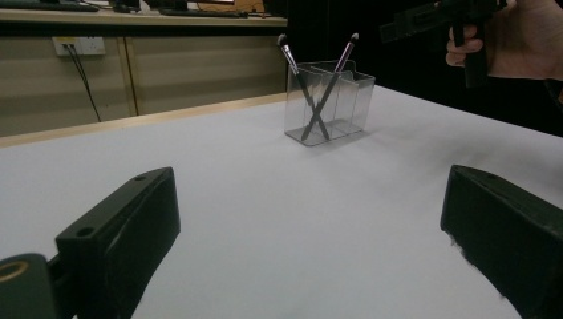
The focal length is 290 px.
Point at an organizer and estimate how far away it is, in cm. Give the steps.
Position in the image: (352, 100)
Edges: (326, 141), (332, 61)
Span in the image = √((332 − 326)² + (141 − 61)²) = 80 px
True span ≈ 12.5 cm
Depth = focal length × true span ÷ span in the image = 290 × 12.5 ÷ 80 = 45.3 cm
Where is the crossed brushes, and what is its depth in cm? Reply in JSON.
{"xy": [318, 106], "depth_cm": 37.8}
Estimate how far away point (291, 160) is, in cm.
36.4
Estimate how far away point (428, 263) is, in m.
0.230
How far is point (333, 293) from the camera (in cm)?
20.0
